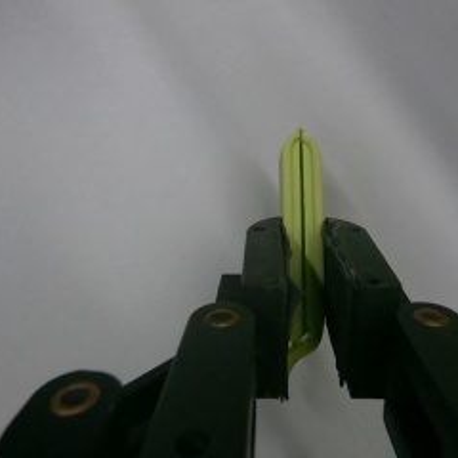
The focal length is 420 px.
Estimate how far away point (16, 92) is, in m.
0.142
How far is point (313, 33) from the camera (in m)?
0.151
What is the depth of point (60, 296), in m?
0.126
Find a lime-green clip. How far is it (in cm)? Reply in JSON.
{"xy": [300, 168], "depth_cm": 9.0}
